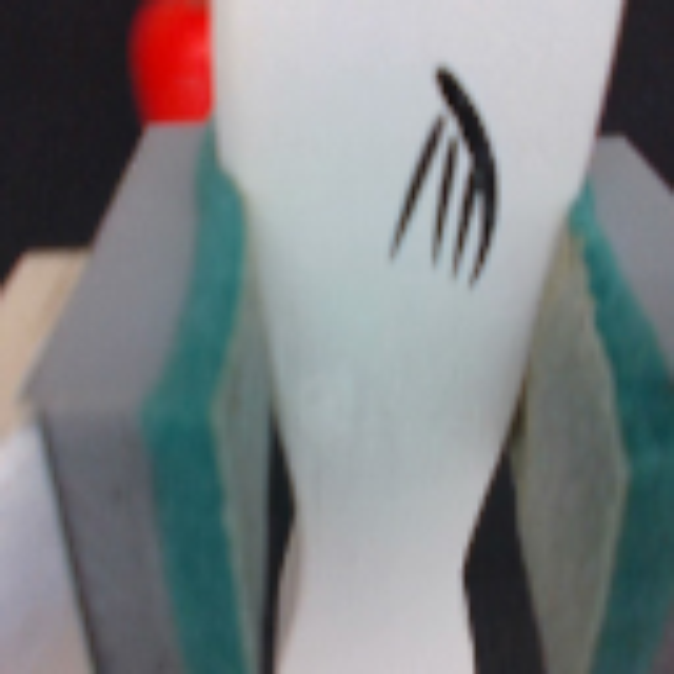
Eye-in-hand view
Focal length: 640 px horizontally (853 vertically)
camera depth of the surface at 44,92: 22.4 centimetres
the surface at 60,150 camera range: 23.1 centimetres
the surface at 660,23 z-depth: 21.1 centimetres
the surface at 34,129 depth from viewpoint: 22.8 centimetres
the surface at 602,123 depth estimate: 22.2 centimetres
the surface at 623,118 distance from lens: 22.1 centimetres
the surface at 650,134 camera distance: 22.3 centimetres
